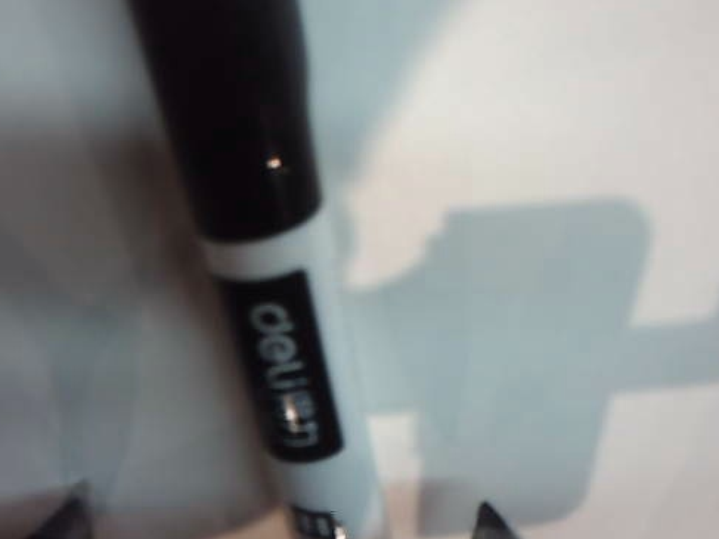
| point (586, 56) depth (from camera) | 82 mm |
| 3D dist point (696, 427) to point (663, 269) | 34 mm |
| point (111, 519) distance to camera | 106 mm |
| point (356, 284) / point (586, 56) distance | 41 mm |
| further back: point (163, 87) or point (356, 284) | Point (356, 284) |
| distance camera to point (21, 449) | 97 mm |
